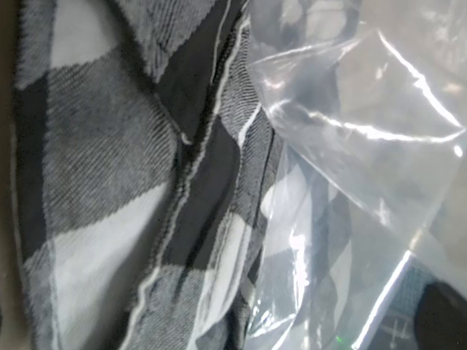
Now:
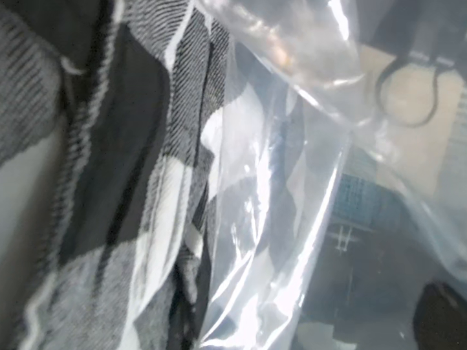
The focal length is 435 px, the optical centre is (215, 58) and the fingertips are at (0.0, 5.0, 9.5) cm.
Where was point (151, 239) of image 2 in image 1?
[215, 275]
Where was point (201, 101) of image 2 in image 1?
[262, 175]
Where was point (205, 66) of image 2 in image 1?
[267, 147]
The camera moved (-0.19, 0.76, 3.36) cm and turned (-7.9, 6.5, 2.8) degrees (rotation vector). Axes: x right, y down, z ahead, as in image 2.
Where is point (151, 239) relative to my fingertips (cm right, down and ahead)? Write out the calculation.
Same point in image 1: (215, 275)
Lens distortion: small, but non-square pixels can throw off triangulation
Estimated depth: about 9.4 cm
Right of the camera: about -1.4 cm
Down from the camera: about 3.7 cm
Offset = (right, down, depth) - fingertips = (-1.4, 3.7, 9.4) - (0.0, 5.0, 9.5) = (-1.4, -1.3, -0.1) cm
Between the fingers? maybe
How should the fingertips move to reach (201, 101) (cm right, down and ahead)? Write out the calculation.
Same point in image 1: (262, 175)
Lens distortion: small, but non-square pixels can throw off triangulation
Estimated depth: about 11.8 cm
Right of the camera = (x - centre x) * depth / focal length = (201 - 215) * 11.8 / 435 = -0.4 cm
Down from the camera = (y - centre y) * depth / focal length = (101 - 58) * 11.8 / 435 = 1.2 cm
Offset = (right, down, depth) - fingertips = (-0.4, 1.2, 11.8) - (0.0, 5.0, 9.5) = (-0.4, -3.8, 2.3) cm
Between the fingers? no
